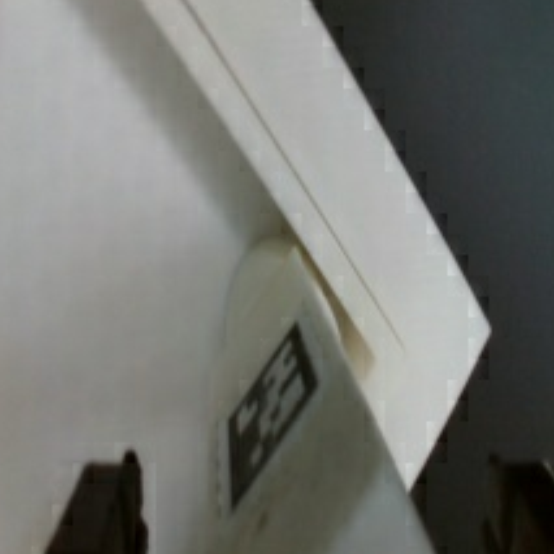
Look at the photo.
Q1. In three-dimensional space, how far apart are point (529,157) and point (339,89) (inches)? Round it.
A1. Roughly 3 inches.

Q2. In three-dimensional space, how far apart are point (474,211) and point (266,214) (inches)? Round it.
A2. Roughly 3 inches.

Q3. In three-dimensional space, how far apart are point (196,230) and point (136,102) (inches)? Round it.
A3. Roughly 1 inch.

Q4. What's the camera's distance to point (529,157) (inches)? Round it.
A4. The depth is 6 inches.

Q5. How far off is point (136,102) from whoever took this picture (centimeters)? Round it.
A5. The depth is 12 centimeters.

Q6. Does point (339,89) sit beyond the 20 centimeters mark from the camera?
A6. No

